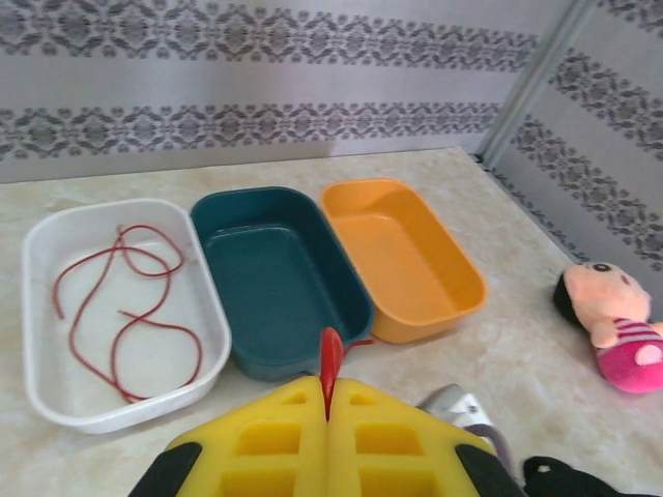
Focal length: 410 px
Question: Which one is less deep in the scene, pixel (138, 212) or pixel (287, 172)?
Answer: pixel (138, 212)

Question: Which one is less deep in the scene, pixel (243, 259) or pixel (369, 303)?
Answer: pixel (369, 303)

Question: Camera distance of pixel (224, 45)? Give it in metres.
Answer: about 0.520 m

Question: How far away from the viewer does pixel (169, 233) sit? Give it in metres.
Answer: about 0.498 m

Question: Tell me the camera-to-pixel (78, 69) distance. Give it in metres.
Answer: about 0.471 m

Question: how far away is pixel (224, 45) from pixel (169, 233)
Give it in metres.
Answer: about 0.252 m

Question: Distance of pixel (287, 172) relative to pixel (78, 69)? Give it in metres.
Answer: about 0.318 m

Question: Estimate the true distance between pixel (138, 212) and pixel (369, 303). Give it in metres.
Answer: about 0.288 m

